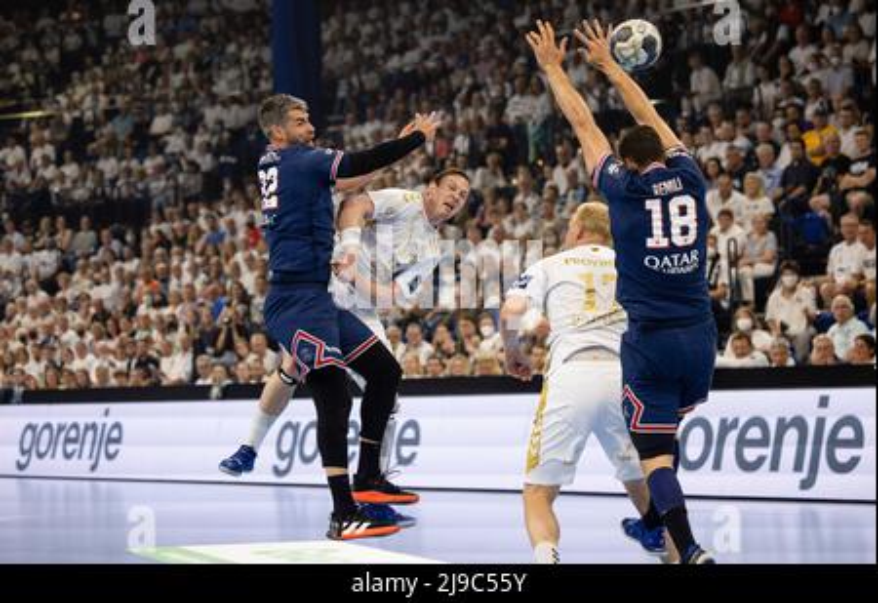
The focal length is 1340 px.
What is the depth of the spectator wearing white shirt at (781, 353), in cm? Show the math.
Endpoints: (781, 337), (781, 367)
Actual size ≈ 32.3 cm
Apparent size = 367 - 337 = 30 px
Depth = focal length · actual size / apparent size = 1340 · 32.3 / 30 = 1442.7 cm
